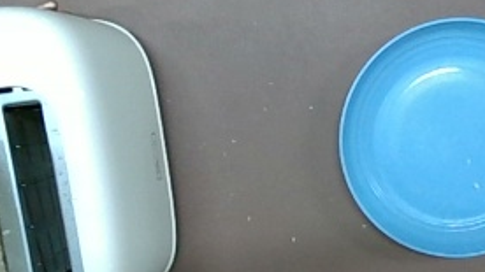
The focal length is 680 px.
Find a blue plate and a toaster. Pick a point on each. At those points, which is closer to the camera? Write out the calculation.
Blue plate: at (459, 121), depth: about 58.0 cm
Toaster: at (57, 86), depth: about 42.0 cm
Depths: 42.0 < 58.0
Answer: toaster
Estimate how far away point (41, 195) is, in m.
0.468
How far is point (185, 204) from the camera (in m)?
0.593
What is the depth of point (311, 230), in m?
0.597
